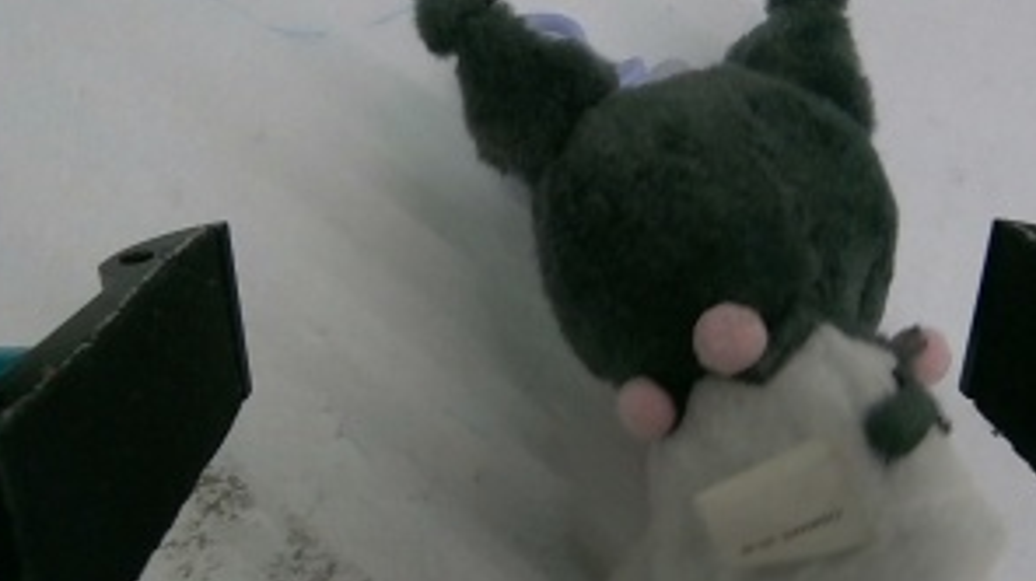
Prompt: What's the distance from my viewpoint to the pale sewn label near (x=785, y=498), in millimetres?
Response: 102 mm, roughly.

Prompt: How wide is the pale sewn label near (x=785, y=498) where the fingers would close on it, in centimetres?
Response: I'd say 1.4 cm.

